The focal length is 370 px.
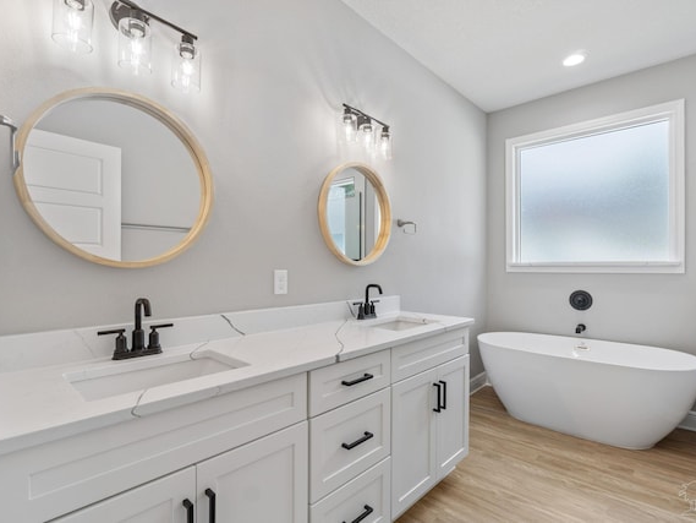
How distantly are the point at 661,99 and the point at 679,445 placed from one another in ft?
8.13

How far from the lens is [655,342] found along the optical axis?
2751 millimetres

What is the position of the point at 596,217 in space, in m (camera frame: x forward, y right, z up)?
(3.09, 2.14, 0.38)

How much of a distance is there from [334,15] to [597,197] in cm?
260

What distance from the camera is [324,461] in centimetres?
125

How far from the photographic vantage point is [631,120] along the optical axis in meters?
2.86

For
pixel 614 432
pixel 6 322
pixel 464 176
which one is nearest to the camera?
pixel 6 322

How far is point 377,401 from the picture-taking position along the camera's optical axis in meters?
1.46

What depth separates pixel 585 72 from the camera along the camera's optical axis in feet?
9.36

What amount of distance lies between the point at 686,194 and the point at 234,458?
3.41m

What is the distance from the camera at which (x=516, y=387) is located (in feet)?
8.71

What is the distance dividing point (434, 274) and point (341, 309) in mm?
1071

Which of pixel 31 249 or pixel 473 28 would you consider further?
pixel 473 28

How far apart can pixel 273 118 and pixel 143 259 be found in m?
0.89

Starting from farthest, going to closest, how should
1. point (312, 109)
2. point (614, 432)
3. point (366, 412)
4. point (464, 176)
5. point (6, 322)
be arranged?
point (464, 176) → point (614, 432) → point (312, 109) → point (366, 412) → point (6, 322)

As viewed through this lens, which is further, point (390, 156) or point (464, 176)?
point (464, 176)

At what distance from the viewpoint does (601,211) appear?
10.1 ft

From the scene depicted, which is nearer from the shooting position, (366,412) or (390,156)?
(366,412)

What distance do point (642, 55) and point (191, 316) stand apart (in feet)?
11.4

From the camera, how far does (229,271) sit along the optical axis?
159 cm

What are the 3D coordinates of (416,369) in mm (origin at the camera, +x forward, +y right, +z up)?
(1670, 317, -494)

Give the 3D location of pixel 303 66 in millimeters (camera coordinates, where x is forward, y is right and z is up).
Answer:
(1901, -226, 1009)

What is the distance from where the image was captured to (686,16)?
220 centimetres
